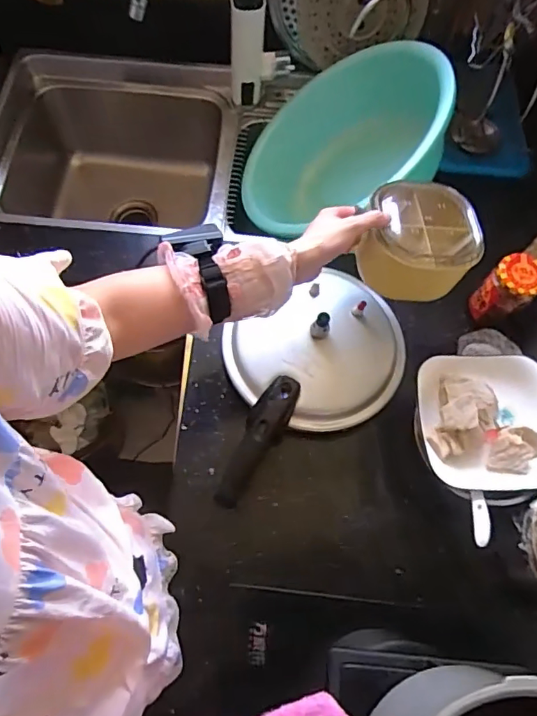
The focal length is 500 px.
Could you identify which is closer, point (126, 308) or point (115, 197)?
point (126, 308)

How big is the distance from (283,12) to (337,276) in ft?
1.712

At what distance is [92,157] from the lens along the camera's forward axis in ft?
3.673

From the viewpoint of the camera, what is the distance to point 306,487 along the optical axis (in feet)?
2.268

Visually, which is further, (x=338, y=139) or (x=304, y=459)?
(x=338, y=139)

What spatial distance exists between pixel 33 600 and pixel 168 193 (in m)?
1.065

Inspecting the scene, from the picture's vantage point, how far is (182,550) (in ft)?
2.096

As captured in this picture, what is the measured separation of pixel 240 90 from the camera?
3.121 ft

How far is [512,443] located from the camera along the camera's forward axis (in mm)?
636

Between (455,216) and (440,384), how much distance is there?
21.4 centimetres

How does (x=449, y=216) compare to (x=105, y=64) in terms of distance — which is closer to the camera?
(x=449, y=216)

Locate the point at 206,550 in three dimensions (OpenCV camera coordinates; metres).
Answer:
(-0.082, 0.251, 0.642)

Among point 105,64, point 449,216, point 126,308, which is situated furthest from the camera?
point 105,64

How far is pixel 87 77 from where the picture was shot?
3.160 feet

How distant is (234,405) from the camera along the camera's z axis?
723 mm

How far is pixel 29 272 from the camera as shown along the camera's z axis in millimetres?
341

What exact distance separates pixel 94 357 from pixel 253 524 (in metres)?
0.362

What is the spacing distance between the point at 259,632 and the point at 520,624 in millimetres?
328

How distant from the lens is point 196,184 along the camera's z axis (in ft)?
3.849

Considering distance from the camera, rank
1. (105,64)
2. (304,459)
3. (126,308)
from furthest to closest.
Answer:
(105,64) > (304,459) > (126,308)

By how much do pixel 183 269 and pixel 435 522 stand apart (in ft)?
1.590

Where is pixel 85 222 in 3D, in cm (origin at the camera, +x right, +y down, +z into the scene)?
(-31.0, -22.8, 82.0)

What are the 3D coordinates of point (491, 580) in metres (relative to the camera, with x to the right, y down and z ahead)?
(0.288, 0.290, 0.671)
